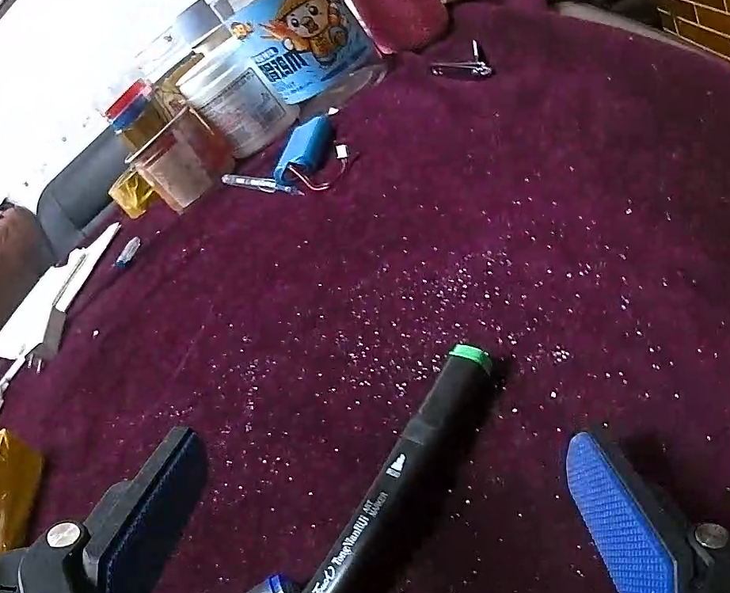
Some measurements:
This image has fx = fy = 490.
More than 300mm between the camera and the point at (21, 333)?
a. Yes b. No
a
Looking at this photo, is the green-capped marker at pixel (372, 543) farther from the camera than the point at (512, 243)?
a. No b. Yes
a
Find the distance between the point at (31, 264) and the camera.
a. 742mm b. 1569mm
b
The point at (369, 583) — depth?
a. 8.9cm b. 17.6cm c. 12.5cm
c
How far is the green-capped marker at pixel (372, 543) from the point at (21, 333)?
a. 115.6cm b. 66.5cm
b
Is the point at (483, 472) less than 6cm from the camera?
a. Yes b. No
b
